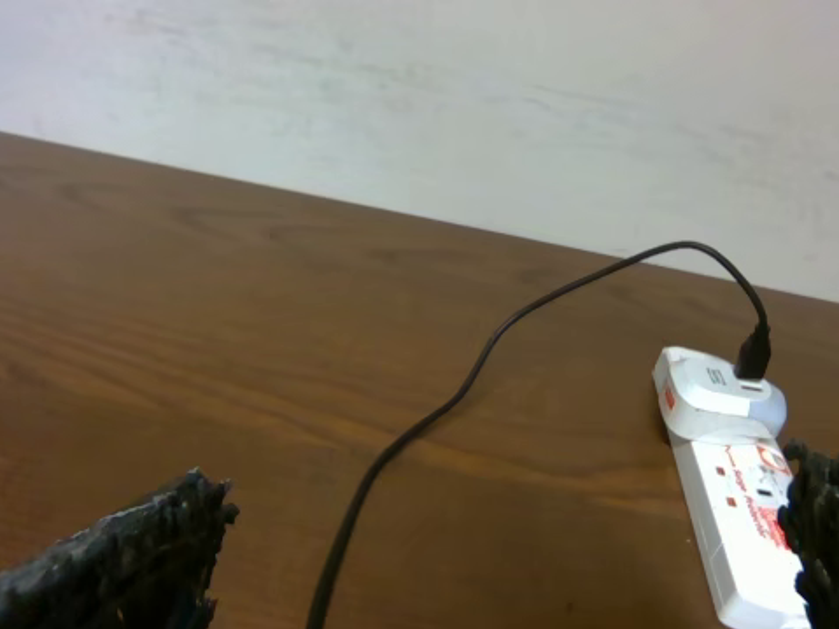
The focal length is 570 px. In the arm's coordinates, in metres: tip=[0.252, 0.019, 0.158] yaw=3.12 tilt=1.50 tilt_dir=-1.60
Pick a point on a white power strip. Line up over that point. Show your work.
White power strip: at (722, 410)
Spot straight below the gripper: below the picture
Offset right in the picture ≈ 0.151 m
Offset up in the picture ≈ 0.194 m
Picture right, in the arm's axes = (cos(yaw), sin(yaw)) = (cos(3.12), sin(3.12)) = (-1.000, 0.022)
Picture up, in the arm's axes = (-sin(yaw), cos(yaw)) = (-0.022, -1.000)
Move = offset right × picture right + offset up × picture up = 0.151 × (-1.000, 0.022) + 0.194 × (-0.022, -1.000) = (-0.155, -0.191) m
Target = tip + move = (0.252, 0.019) + (-0.155, -0.191) = (0.097, -0.172) m
Distance to move = √((-0.155)² + (-0.191)²) = 0.246 m
Already lined up (within 0.02 m)? 0.246 ≥ 0.02, so no
